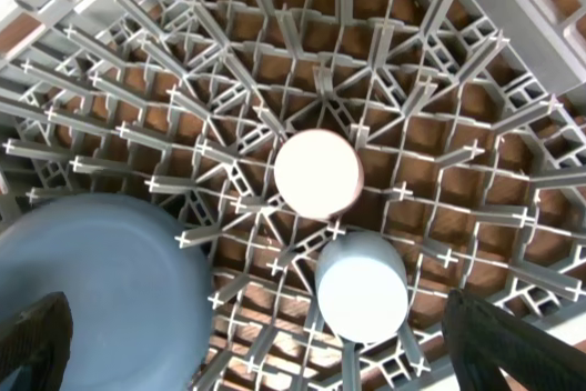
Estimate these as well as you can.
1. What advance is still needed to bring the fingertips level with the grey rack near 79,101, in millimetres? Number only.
344
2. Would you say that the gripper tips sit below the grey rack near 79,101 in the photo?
yes
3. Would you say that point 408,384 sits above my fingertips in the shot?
no
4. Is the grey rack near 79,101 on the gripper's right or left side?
left
